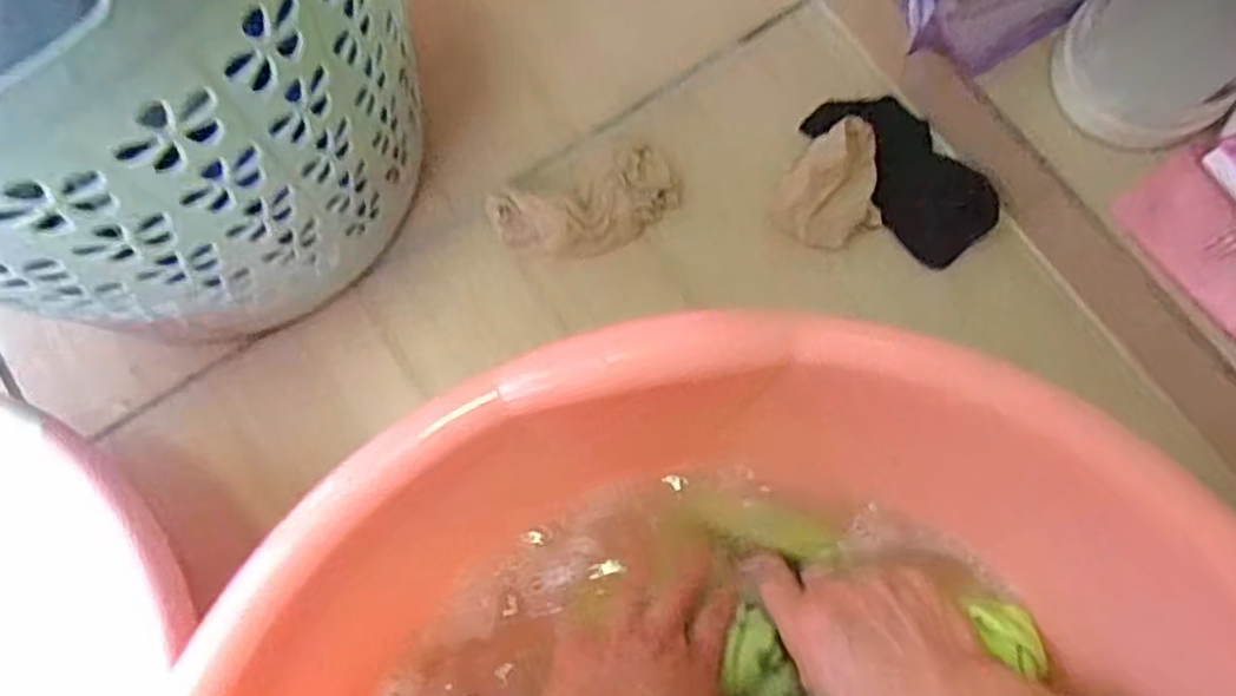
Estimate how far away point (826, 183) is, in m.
0.486
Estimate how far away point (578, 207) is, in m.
0.510
